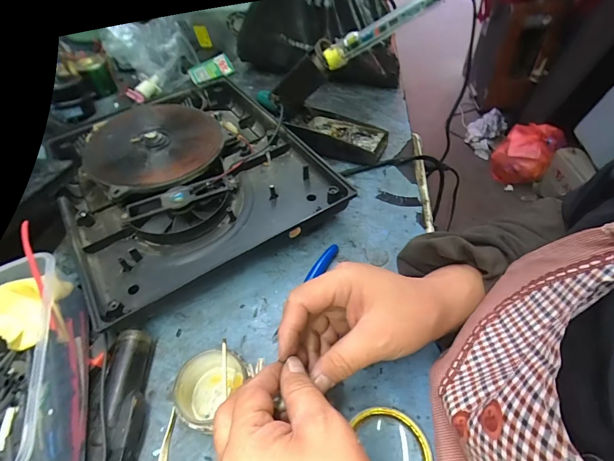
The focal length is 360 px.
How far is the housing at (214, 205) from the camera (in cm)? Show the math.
Endpoints: (91, 321), (351, 184)
Actual size ≈ 39.1 cm
Size in pixels = √((351 − 91)² + (321 − 184)²) = 294 px
Distance from the camera = focal length × actual size / size in pixels = 360 × 39.1 / 294 = 47.9 cm
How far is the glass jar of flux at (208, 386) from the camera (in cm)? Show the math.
Endpoints: (231, 350), (183, 422)
Actual size ≈ 7.3 cm
Size in pixels = √((231 − 183)² + (422 − 350)²) = 87 px
Distance from the camera = focal length × actual size / size in pixels = 360 × 7.3 / 87 = 30.2 cm
